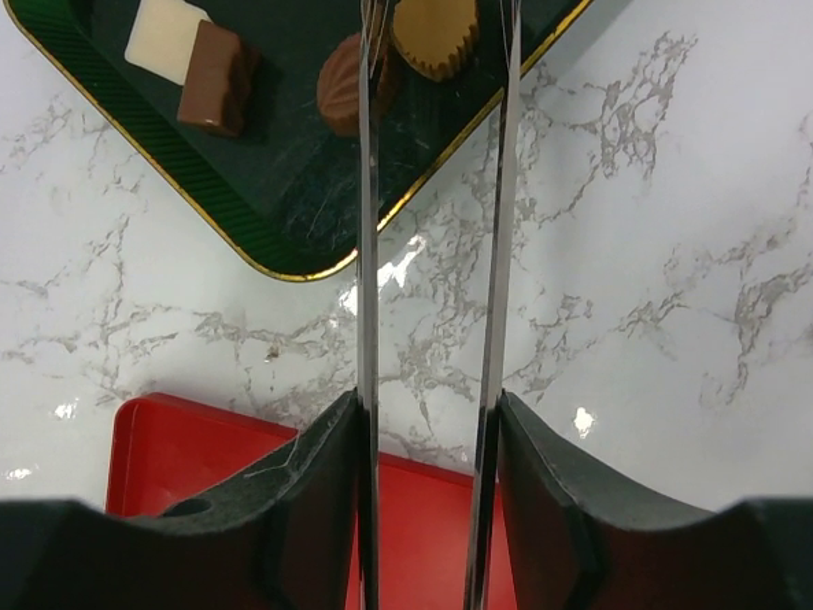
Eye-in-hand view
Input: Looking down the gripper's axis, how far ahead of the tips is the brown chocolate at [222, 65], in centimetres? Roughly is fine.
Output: 11 cm
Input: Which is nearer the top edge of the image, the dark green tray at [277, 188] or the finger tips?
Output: the dark green tray at [277, 188]
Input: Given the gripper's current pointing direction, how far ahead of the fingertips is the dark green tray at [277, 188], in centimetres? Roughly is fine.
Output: 10 cm
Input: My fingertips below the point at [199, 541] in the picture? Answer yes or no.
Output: no
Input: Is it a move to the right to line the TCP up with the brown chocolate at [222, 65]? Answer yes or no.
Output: no
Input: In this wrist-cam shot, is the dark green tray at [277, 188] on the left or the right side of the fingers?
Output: left
